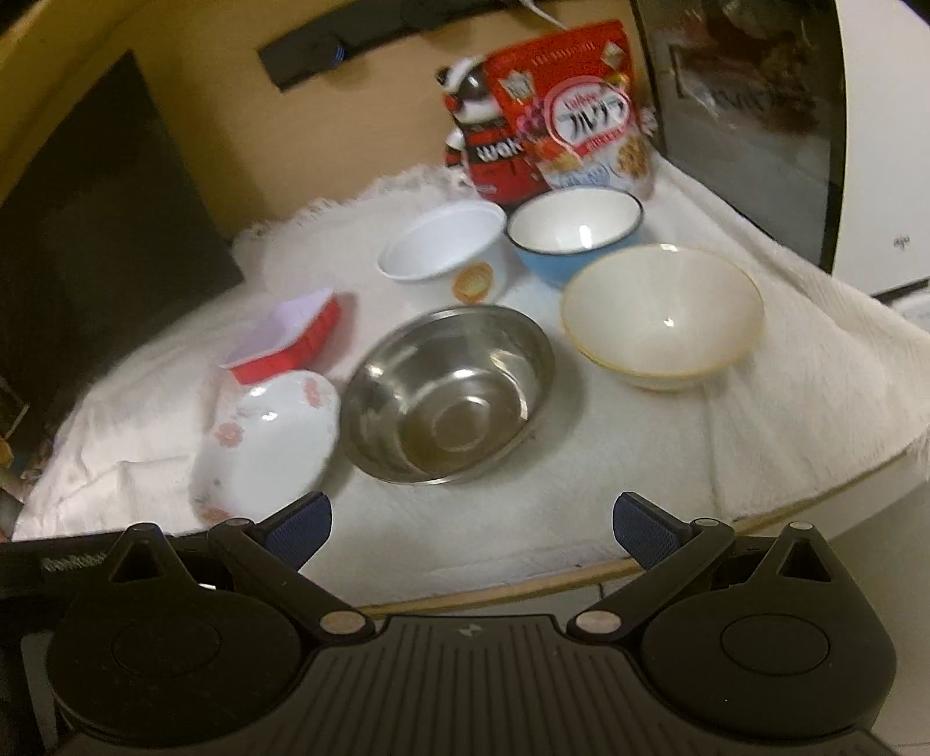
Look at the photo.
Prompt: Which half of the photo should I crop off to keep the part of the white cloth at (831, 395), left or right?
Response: left

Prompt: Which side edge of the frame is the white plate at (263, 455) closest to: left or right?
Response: left

